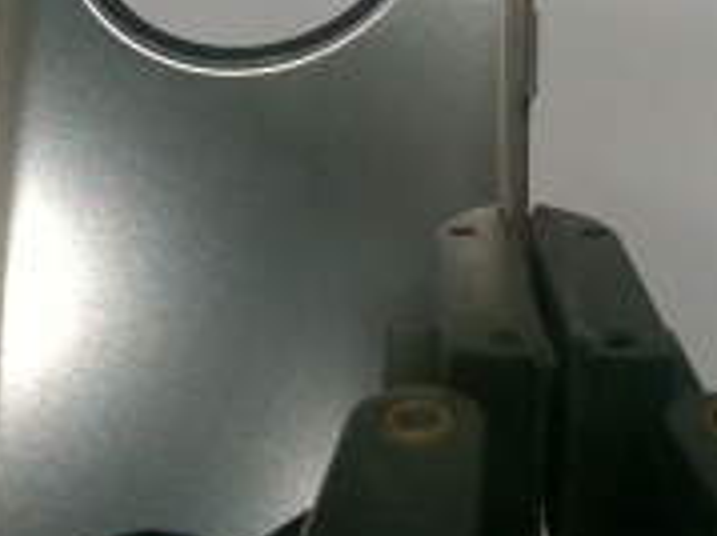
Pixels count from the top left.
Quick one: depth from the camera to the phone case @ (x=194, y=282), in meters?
The camera sees the phone case @ (x=194, y=282) at a depth of 0.106 meters.
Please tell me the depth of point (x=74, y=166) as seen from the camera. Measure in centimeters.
Point (x=74, y=166) appears at a camera distance of 11.0 centimeters.
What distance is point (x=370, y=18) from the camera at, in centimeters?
Looking through the camera, point (x=370, y=18) is about 11.1 centimeters away.
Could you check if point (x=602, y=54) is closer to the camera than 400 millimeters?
yep
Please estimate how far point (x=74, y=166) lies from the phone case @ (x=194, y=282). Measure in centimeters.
Measured in 3D, the distance from point (x=74, y=166) to the phone case @ (x=194, y=282) is 2.1 centimeters.
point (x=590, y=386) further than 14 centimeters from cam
nope
